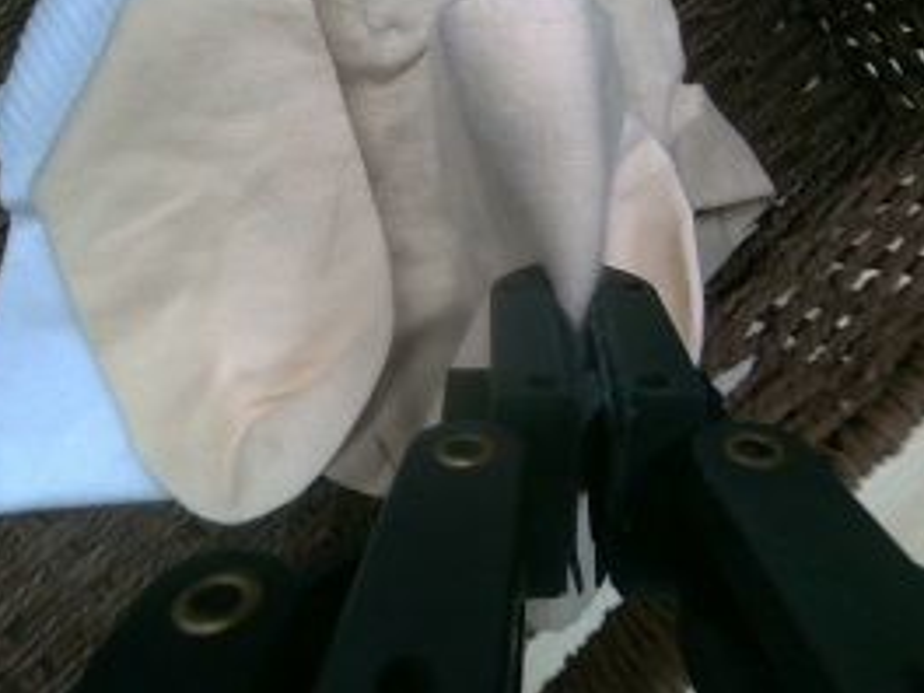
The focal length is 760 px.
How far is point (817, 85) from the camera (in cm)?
27.0
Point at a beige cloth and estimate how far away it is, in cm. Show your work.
Position in the image: (386, 117)
Edges: (65, 271), (668, 0)
Apparent size = √((668 − 65)² + (271 − 0)²) = 661 px
True size ≈ 17.8 cm
Depth = focal length × true size ÷ apparent size = 760 × 17.8 ÷ 661 = 20.5 cm
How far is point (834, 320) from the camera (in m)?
0.188
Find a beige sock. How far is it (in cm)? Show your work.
Position in the image: (201, 190)
Edges: (50, 233), (354, 151)
Apparent size = √((354 − 50)² + (233 − 151)²) = 315 px
True size ≈ 7.6 cm
Depth = focal length × true size ÷ apparent size = 760 × 7.6 ÷ 315 = 18.3 cm
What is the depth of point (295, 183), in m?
0.194
